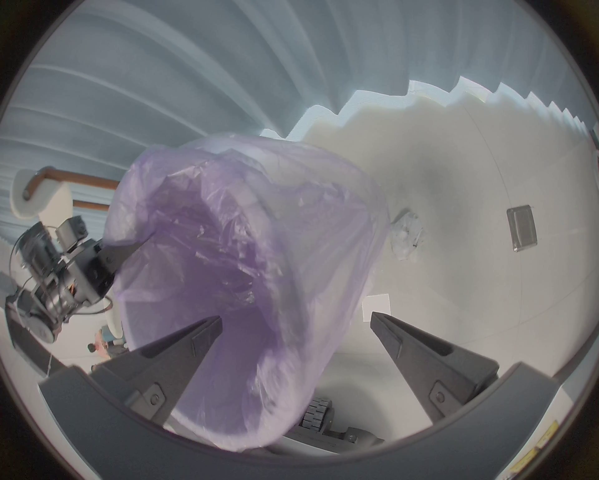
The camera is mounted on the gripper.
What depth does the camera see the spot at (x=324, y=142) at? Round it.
0.49 m

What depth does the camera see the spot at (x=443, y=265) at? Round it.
0.30 m

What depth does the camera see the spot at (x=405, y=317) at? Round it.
0.33 m

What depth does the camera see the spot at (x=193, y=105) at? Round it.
0.35 m

